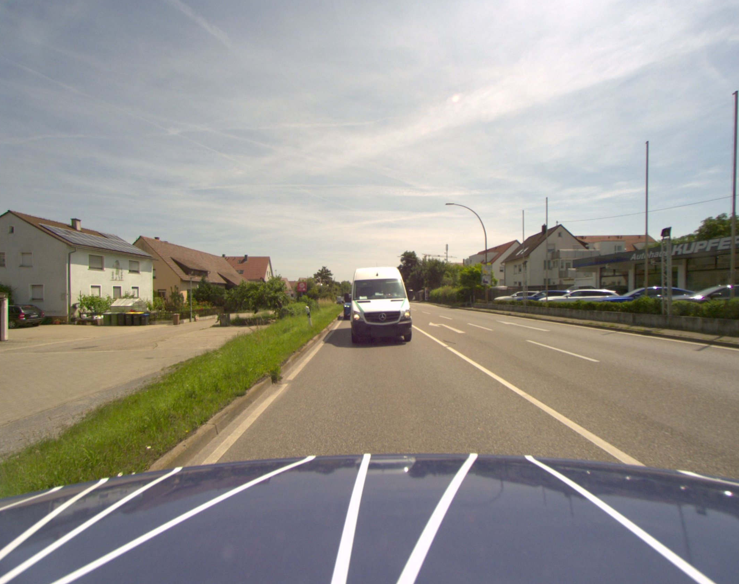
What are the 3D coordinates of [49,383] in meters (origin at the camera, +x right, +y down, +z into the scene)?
(-8.47, 2.42, 8.27)

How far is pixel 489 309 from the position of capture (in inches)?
1020

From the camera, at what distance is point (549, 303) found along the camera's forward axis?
18508 millimetres

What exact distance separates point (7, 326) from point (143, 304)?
13146mm

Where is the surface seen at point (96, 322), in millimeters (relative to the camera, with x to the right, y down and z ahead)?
(-22418, 2513, 25685)

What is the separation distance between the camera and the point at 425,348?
940 cm

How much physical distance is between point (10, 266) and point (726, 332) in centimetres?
4318

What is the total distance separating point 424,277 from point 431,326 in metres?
64.0

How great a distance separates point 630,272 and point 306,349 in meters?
29.8

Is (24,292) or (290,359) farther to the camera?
(24,292)

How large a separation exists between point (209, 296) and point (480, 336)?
128 ft

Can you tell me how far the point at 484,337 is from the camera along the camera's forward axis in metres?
11.3

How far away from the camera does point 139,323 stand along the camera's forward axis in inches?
1006

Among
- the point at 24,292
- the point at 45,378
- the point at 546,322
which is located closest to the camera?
the point at 45,378

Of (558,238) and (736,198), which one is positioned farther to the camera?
(558,238)

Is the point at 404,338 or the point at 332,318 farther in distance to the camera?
the point at 332,318

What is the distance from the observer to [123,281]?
31908 millimetres

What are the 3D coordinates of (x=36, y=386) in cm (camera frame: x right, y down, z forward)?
(-847, 241, 794)

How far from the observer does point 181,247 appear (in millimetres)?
50515

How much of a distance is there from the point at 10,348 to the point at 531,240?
6227 centimetres

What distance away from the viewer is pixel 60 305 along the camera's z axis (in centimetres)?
2585

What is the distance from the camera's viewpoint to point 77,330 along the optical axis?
76.1ft

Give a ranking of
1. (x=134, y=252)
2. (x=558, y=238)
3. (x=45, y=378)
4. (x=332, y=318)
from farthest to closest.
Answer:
(x=558, y=238) > (x=134, y=252) > (x=332, y=318) > (x=45, y=378)
